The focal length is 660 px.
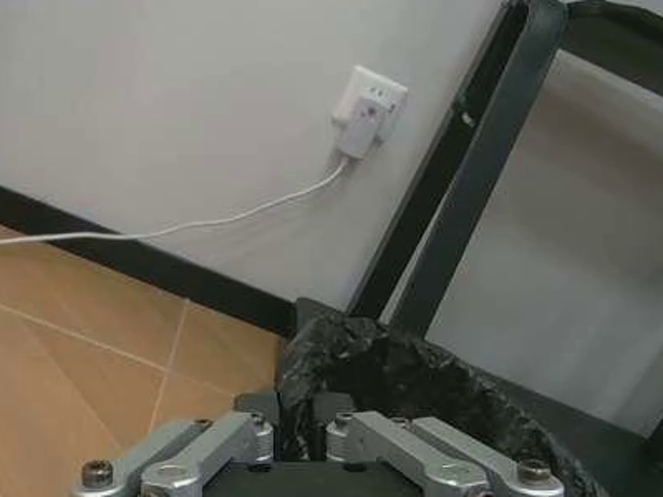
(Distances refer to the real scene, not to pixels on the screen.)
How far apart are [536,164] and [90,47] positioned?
26.92 inches

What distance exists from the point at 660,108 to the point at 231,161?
0.639 m

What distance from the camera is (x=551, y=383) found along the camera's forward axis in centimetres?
114.7

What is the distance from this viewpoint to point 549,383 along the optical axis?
3.761 ft

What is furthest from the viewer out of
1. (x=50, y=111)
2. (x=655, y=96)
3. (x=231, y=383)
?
(x=655, y=96)

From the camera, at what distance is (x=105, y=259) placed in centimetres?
99.3

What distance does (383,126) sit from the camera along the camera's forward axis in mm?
971

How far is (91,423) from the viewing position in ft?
2.142

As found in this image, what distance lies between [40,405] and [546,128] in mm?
794

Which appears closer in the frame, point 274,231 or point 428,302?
point 428,302

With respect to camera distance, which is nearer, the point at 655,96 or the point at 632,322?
the point at 655,96

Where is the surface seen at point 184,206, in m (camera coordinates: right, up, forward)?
(-0.227, 0.065, 0.992)

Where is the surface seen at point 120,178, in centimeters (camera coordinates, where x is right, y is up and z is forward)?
(-32.3, 10.8, 96.9)

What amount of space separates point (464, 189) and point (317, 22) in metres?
0.359

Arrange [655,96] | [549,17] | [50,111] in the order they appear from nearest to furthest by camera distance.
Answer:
[549,17]
[50,111]
[655,96]

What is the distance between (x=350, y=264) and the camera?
1.047 m

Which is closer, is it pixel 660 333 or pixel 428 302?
pixel 428 302

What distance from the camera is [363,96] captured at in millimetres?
956

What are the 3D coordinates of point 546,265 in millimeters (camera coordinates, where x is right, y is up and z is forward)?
(338, -28, 1081)

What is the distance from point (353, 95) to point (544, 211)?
352mm

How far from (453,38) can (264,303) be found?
487 millimetres

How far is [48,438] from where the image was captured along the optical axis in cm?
60.3

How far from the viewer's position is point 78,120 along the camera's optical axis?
93.7 cm
